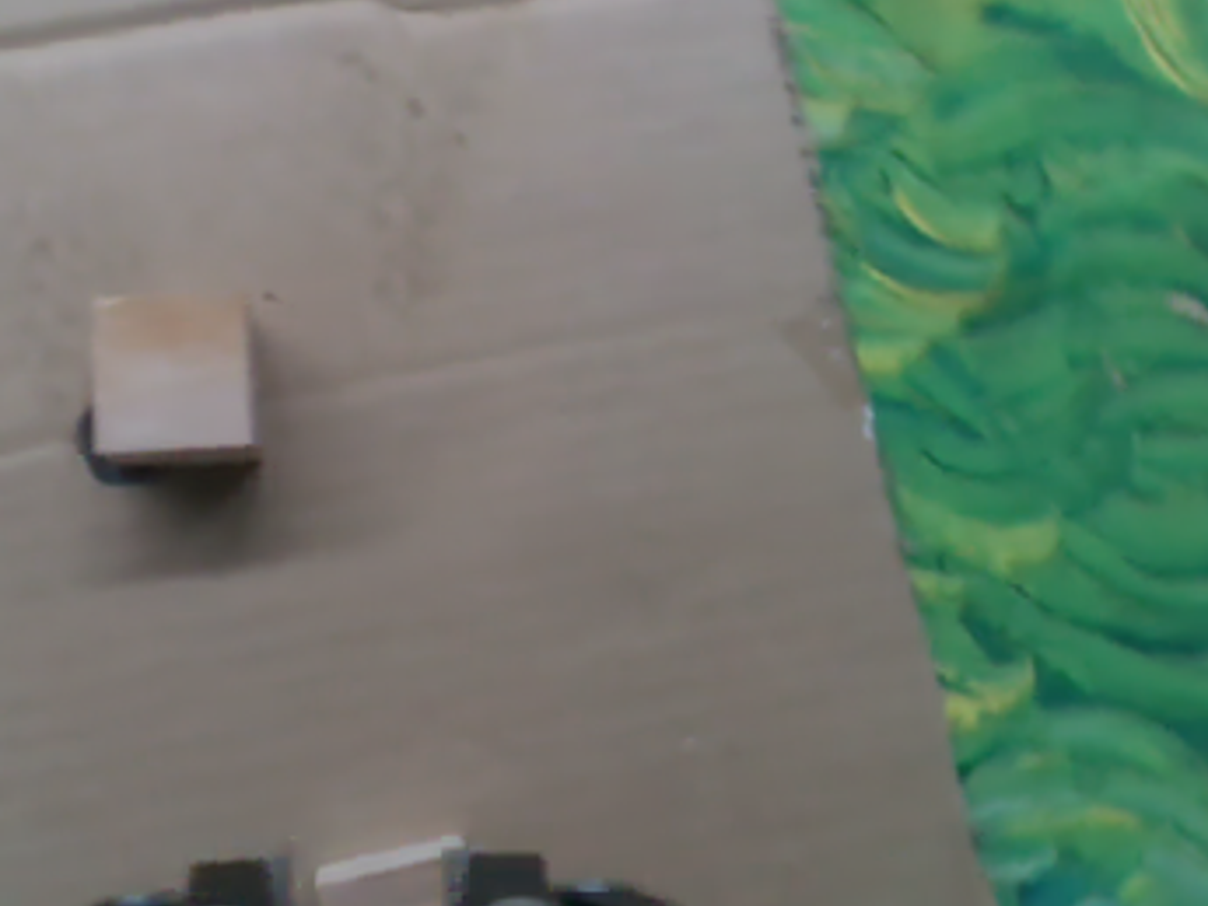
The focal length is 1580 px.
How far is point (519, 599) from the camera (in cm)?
33.1
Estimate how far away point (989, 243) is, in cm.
34.8
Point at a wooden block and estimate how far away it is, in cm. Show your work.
Position in the image: (169, 341)
Opposite edges: (175, 299), (175, 463)
Span in the image = 463 - 299 = 164 px
Real span ≈ 3.2 cm
Distance = focal length * real span / span in the image = 1580 * 3.2 / 164 = 30.8 cm
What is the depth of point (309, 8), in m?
0.346
